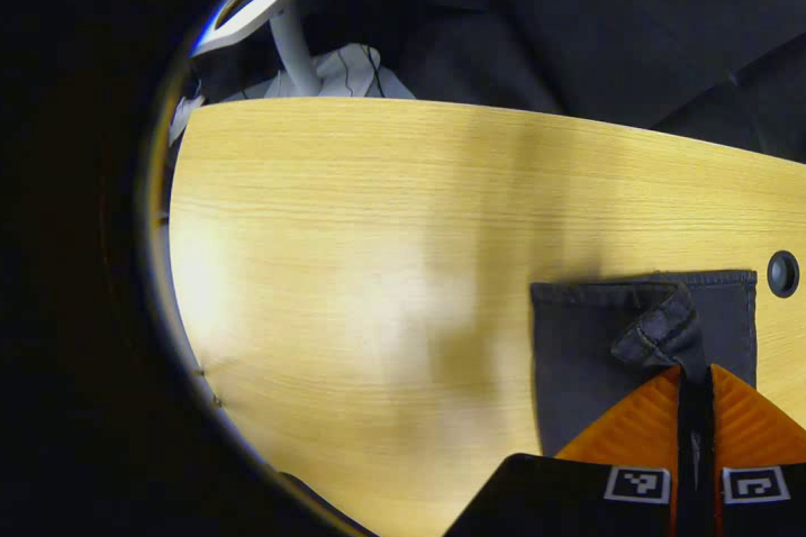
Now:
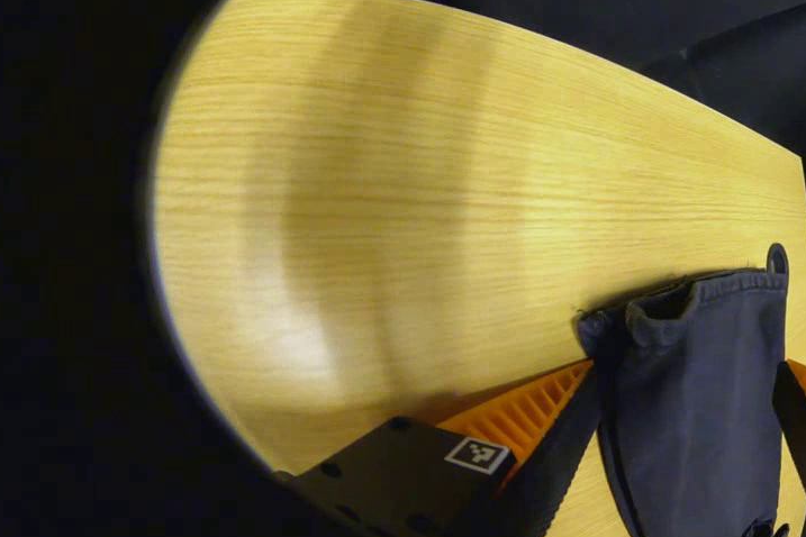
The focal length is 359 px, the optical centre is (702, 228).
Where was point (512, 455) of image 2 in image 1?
on the gripper
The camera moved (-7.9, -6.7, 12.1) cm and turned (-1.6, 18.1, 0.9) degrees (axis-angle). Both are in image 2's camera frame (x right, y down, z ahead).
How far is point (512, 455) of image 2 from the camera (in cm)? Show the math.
Match in image 1: it moves with the camera, so can't triangulate
Depth by eye ≈ 6.3 cm
